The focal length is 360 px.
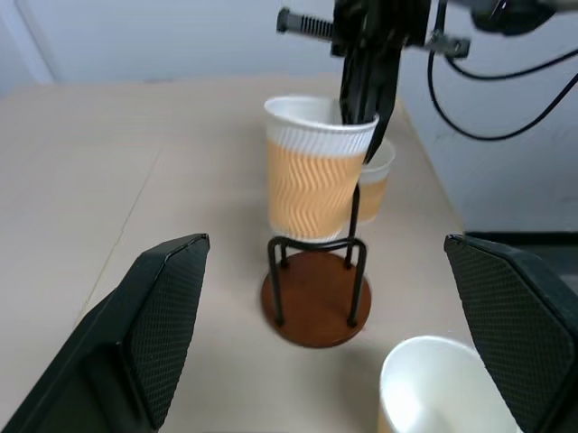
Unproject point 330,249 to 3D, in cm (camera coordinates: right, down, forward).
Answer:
(2.9, 2.0, 23.7)

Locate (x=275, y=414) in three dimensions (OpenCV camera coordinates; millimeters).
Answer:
(-9, 149, 268)

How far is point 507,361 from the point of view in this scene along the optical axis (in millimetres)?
74

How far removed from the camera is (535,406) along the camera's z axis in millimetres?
66

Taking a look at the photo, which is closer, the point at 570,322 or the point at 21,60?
the point at 570,322

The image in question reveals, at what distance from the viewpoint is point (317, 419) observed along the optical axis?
0.263 metres

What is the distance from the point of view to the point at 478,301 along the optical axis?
8.6 cm

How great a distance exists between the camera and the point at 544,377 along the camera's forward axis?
0.208 ft

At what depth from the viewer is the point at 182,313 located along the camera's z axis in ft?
0.267

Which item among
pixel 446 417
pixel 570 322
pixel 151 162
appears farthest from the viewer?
pixel 151 162

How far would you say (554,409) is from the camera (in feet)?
0.201

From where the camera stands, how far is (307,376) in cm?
28.8

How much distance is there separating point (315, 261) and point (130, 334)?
31.1 centimetres

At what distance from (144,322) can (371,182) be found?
0.319 meters

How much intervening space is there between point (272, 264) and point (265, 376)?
9.6 centimetres

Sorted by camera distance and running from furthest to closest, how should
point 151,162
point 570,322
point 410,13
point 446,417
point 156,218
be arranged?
point 151,162
point 156,218
point 446,417
point 410,13
point 570,322

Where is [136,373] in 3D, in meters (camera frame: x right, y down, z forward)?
(-0.026, 0.027, 0.061)

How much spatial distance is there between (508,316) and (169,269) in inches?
2.82

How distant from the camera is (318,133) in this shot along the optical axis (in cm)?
21.1

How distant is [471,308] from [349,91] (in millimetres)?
174

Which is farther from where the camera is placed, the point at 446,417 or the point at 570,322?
the point at 446,417

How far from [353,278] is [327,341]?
0.071m

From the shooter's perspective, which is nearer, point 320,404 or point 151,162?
point 320,404
